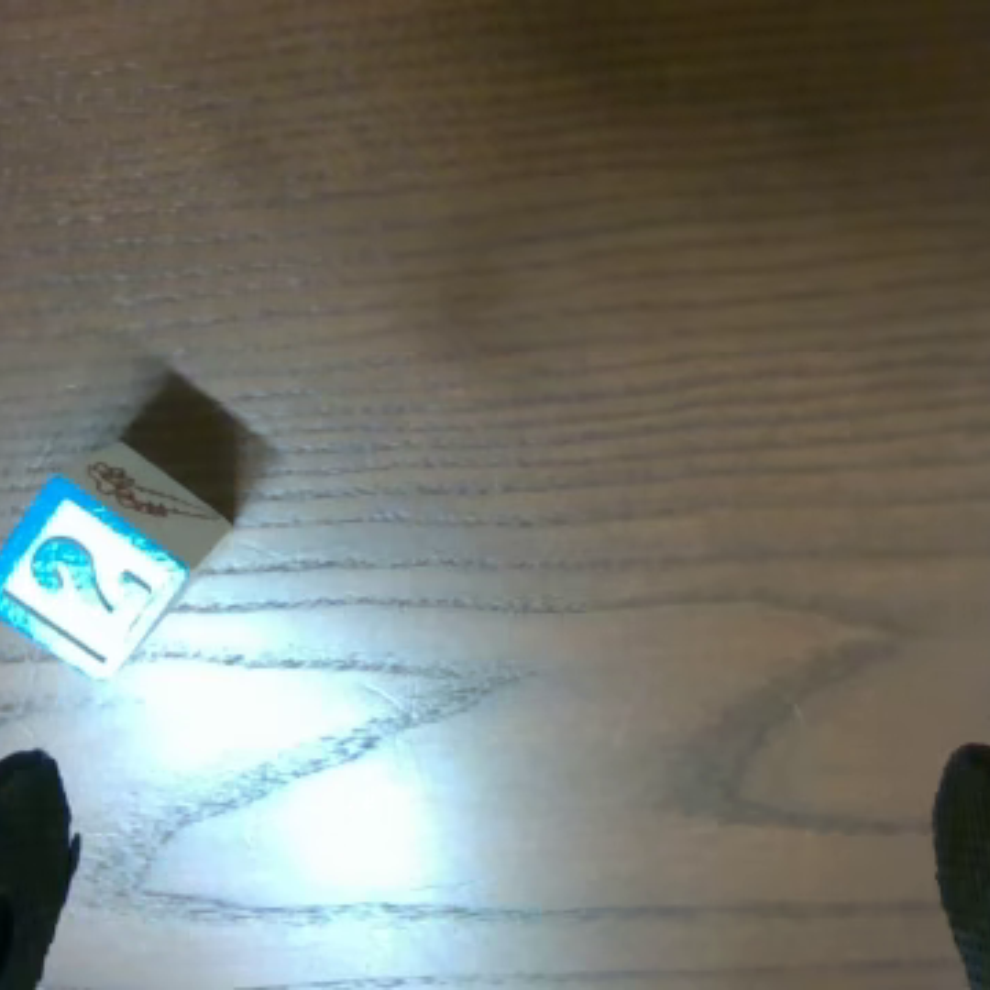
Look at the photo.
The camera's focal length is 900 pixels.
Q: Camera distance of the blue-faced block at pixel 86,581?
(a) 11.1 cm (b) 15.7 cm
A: b
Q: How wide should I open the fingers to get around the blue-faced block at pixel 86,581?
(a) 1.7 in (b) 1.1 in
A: b
